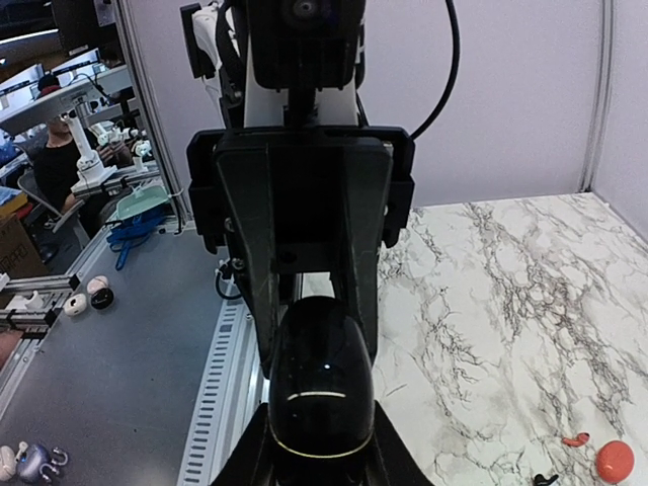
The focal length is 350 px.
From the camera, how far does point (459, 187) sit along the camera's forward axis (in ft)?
2.462

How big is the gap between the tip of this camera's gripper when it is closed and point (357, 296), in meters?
0.039

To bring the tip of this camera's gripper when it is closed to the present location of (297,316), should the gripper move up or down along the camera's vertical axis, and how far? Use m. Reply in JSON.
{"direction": "up", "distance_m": 0.032}

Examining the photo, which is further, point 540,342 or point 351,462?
point 540,342

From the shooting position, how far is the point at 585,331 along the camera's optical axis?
0.380 m

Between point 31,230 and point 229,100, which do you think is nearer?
point 229,100

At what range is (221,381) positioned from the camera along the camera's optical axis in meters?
0.422

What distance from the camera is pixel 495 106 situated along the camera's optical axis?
0.641 m

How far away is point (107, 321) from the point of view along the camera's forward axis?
53.7 cm

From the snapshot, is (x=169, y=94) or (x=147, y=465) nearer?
(x=147, y=465)

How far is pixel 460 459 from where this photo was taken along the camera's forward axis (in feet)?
0.963

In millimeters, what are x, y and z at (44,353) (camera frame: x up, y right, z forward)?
(-205, -493, 478)

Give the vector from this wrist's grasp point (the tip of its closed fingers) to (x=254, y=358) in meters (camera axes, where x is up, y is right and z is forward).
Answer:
(-0.107, -0.083, 0.355)

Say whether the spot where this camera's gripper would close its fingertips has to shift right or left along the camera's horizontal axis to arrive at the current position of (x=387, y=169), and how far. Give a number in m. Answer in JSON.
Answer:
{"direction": "right", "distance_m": 0.026}

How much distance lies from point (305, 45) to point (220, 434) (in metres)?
0.402

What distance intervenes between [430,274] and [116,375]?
0.511m

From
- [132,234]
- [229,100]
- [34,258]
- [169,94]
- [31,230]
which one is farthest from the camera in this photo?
[31,230]

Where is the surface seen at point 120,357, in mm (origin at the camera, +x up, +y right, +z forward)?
(-182, -303, 466)

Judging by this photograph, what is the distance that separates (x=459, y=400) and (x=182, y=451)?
32.9 centimetres

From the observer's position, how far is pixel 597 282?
44.5 cm

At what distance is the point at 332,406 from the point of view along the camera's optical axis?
0.065 metres

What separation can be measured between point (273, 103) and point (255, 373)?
0.364 meters

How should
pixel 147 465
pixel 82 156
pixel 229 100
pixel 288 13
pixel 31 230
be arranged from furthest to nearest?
pixel 31 230
pixel 82 156
pixel 147 465
pixel 229 100
pixel 288 13

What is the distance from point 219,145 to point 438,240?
54.4 centimetres

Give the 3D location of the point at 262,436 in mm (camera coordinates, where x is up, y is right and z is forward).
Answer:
(-47, -13, 74)

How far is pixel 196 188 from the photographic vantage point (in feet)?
0.481

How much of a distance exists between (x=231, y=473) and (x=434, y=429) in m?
0.344
